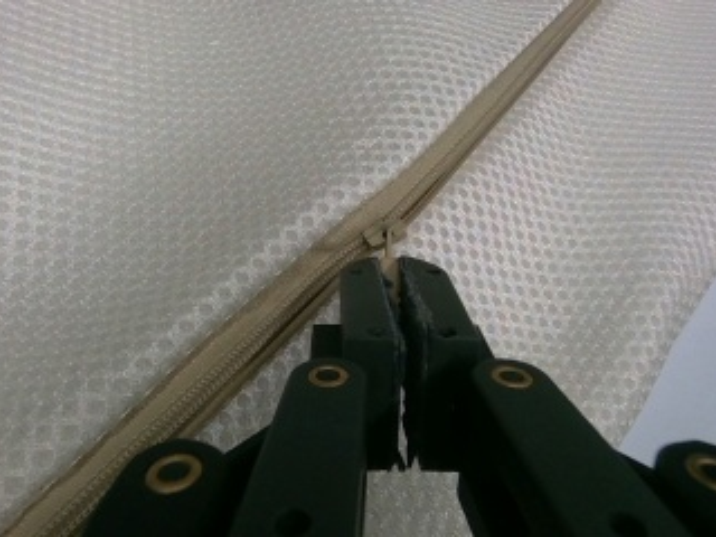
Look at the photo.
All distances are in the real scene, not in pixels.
the point at (596, 345) ↔ the point at (690, 336) distance	1.8 inches
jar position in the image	not found
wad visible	no
nearest pick (the point at (43, 59), the zipper at (242, 345))	the zipper at (242, 345)
dist the point at (81, 280) to the point at (484, 88)	5.1 inches
